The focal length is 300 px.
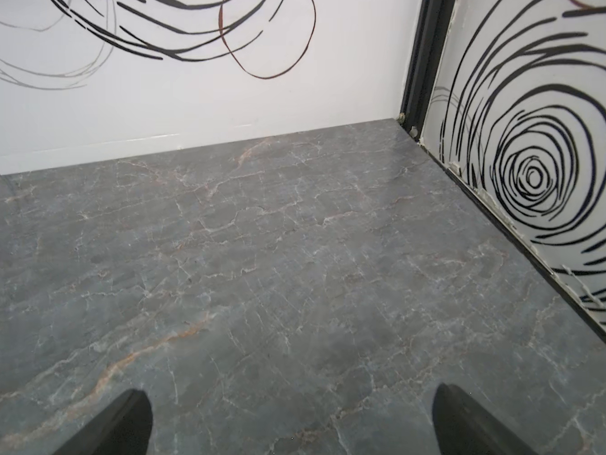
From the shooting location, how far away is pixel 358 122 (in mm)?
488

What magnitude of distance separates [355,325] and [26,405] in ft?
0.75

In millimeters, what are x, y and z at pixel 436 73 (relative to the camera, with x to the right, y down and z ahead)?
(188, -202, 437)

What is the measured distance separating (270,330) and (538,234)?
0.952 feet

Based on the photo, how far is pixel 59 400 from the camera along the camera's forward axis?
196 mm

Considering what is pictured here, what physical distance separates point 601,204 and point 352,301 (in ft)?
0.72

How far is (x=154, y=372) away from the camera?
8.18 inches

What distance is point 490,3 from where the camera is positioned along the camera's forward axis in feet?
1.09

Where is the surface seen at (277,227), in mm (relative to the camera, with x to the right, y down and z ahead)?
(-26, 0, 306)

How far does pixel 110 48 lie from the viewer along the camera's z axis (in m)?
0.37

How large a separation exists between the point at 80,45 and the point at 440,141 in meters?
0.49

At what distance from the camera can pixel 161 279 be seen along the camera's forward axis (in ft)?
0.86

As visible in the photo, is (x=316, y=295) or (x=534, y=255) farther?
(x=534, y=255)

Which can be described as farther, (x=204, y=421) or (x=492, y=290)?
(x=492, y=290)

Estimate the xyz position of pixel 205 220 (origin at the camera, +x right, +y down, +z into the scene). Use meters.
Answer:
(-0.103, -0.006, 0.315)

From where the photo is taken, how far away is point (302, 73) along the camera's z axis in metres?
0.43

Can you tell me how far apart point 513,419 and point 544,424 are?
0.02 m

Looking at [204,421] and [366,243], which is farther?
[366,243]

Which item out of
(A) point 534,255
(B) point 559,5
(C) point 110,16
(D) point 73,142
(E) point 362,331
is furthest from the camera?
(D) point 73,142

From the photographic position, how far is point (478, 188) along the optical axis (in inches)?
15.55

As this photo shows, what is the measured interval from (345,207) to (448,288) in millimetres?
122

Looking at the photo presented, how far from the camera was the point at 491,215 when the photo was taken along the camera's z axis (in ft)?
1.24

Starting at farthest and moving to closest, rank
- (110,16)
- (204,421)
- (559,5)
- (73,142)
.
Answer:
(73,142) > (110,16) > (559,5) > (204,421)
